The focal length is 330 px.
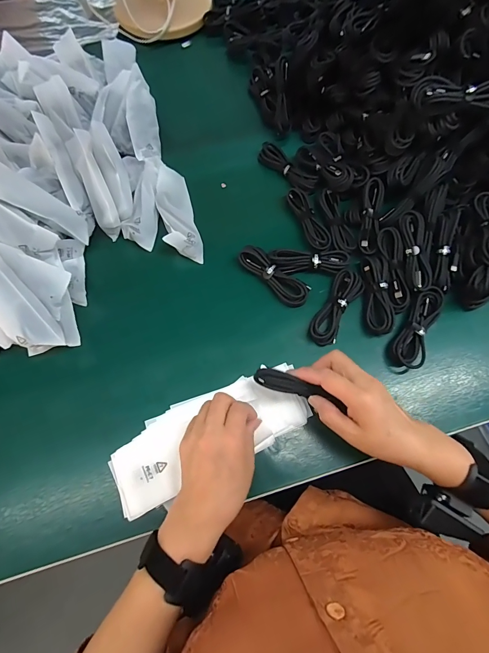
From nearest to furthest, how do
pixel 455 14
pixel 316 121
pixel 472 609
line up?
pixel 472 609
pixel 455 14
pixel 316 121

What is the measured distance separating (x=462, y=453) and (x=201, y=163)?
1.756 feet

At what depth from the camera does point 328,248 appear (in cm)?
47.0

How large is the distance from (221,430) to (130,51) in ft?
2.279

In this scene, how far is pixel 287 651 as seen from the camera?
0.201 m

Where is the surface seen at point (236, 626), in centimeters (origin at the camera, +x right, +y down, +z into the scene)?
(-0.6, 20.7, 22.7)

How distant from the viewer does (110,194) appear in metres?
0.462

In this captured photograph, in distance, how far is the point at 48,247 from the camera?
0.421 metres

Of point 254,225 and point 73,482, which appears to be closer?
point 73,482

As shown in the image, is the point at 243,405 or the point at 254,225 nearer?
the point at 243,405

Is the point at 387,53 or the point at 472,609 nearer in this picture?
the point at 472,609

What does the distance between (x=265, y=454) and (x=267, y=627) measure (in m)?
0.177

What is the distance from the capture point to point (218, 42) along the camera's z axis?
2.100ft

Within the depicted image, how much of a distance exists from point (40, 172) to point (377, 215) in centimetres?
48.9

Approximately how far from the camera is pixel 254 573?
258 mm

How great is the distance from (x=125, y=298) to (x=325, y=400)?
0.302 m

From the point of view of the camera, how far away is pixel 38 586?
57.63 inches

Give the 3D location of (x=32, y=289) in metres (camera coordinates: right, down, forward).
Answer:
(-0.255, -0.045, 0.396)

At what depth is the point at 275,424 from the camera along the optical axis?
386 mm

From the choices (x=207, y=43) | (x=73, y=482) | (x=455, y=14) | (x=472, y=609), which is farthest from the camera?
(x=207, y=43)

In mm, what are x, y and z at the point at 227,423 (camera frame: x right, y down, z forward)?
(-17, 96, 327)

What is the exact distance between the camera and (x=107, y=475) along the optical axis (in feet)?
1.231

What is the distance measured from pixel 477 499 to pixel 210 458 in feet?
0.849
